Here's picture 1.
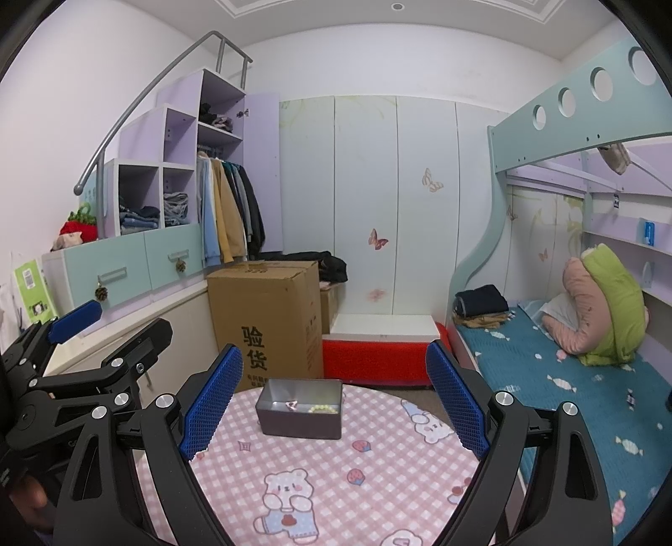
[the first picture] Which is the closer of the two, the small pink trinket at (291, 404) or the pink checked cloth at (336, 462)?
the pink checked cloth

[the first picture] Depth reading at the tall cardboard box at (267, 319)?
approx. 106.1 centimeters

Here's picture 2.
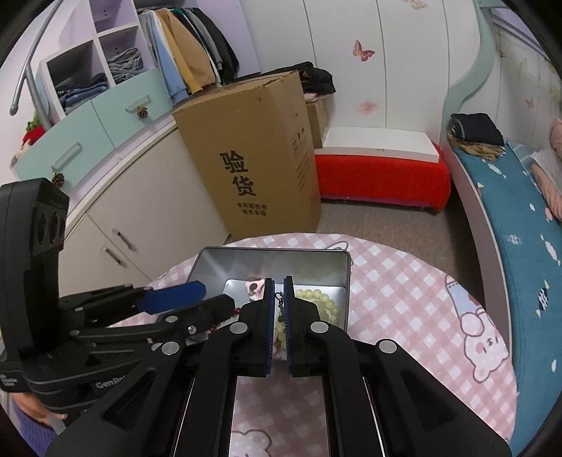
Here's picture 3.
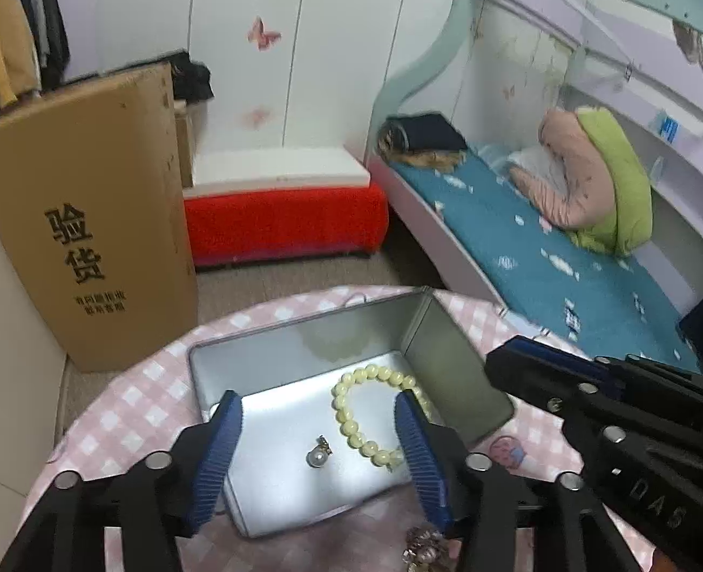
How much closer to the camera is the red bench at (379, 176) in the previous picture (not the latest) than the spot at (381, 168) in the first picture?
48.2 centimeters

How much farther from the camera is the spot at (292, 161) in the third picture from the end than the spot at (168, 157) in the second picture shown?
81.7 centimeters

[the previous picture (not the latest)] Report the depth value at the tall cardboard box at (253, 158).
approx. 77.1 centimeters

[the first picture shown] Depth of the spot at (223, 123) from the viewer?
approx. 130.5 centimeters

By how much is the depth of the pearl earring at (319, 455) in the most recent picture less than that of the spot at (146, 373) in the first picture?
54.1 centimeters

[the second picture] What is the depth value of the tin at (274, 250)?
approx. 19.1 centimeters

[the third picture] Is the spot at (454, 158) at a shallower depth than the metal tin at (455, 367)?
no

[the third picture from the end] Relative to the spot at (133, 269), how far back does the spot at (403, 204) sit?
approx. 75.8 centimeters

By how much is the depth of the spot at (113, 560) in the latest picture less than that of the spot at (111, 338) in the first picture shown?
49.1 centimeters

